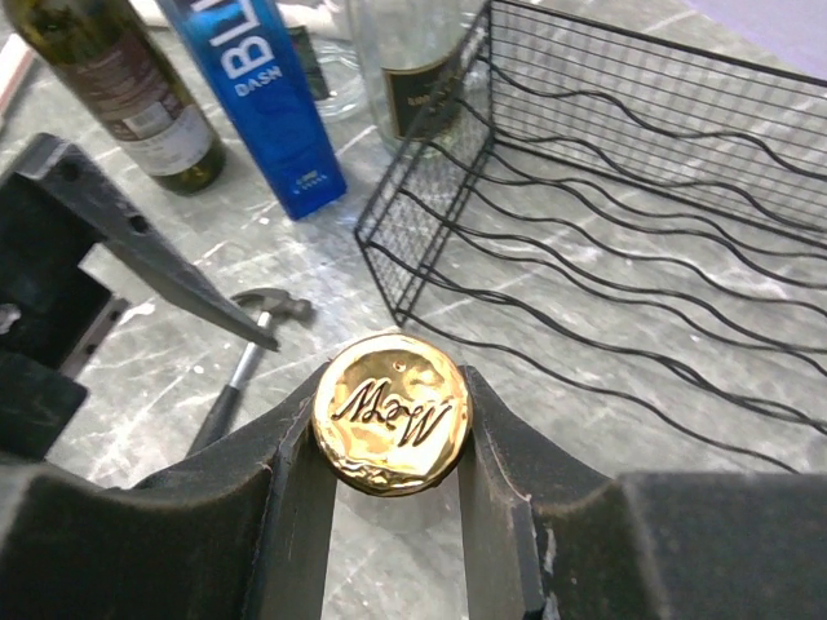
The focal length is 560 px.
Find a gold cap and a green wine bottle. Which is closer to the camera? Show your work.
Gold cap: pixel (389, 406), depth ~ 10.4 cm
Green wine bottle: pixel (89, 38), depth ~ 36.9 cm
Compare the depths: 10.4 < 36.9
Answer: gold cap
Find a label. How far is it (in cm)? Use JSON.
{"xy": [408, 83], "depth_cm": 41.7}
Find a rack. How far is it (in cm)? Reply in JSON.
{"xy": [663, 233], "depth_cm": 45.5}
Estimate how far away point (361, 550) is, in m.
0.39
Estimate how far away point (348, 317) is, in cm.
45.9
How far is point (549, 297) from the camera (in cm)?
44.6
